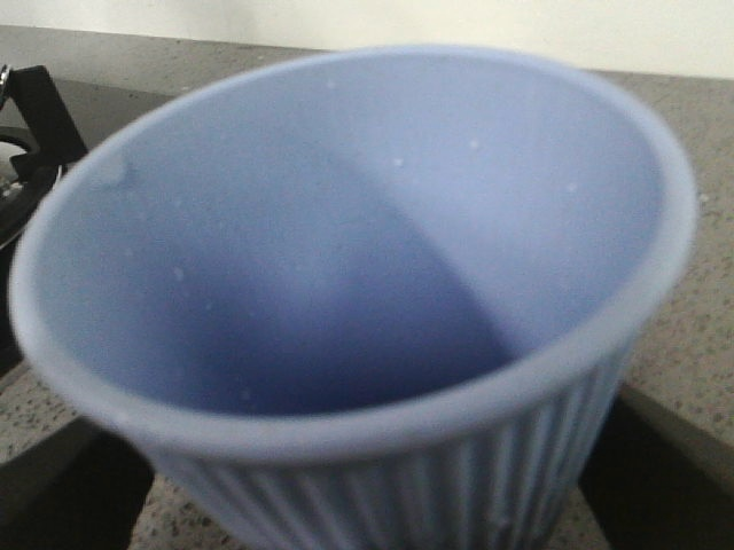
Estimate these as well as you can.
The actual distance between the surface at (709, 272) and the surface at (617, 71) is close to 17 cm.
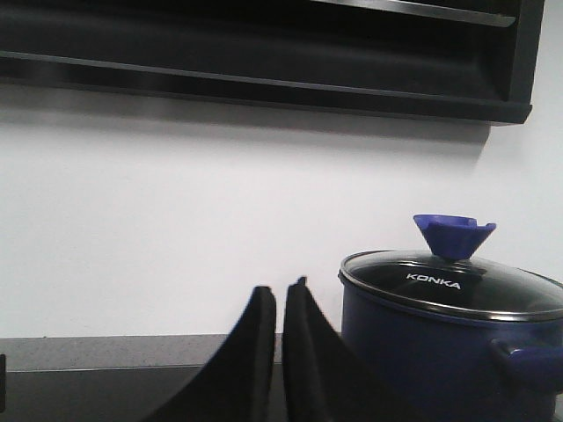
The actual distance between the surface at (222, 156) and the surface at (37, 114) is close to 22 cm.
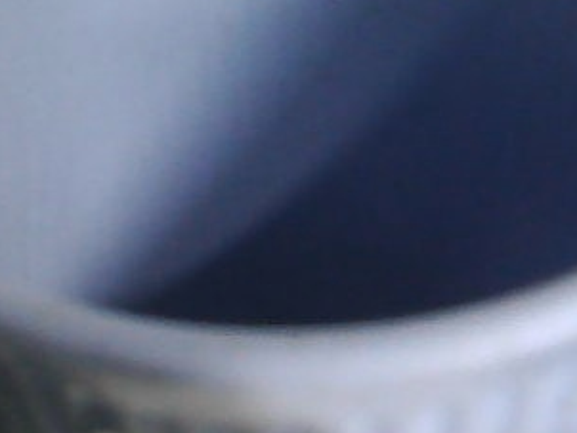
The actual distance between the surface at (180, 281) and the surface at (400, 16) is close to 5 cm.
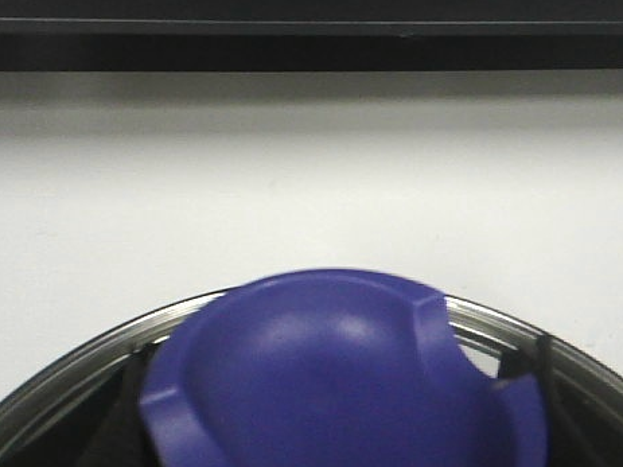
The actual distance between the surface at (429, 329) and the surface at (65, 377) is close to 11 cm.
